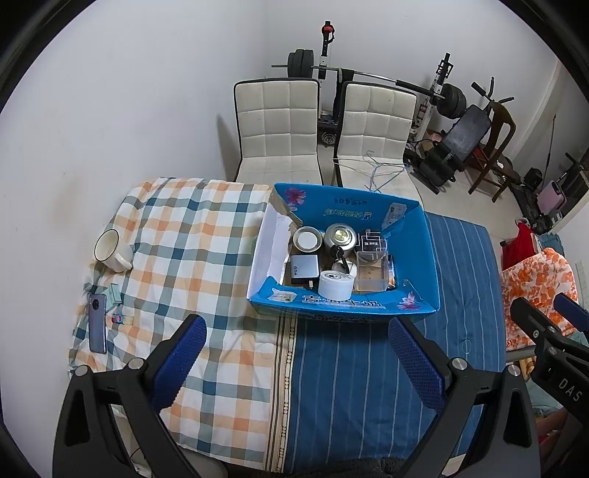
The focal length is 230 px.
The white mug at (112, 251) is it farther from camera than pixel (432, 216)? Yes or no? no
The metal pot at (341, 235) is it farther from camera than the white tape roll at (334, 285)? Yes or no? yes
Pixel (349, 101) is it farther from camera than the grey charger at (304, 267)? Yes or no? yes
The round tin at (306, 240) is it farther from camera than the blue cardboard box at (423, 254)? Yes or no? yes
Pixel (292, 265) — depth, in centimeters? 46.5 cm
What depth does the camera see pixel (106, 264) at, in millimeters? 434 mm
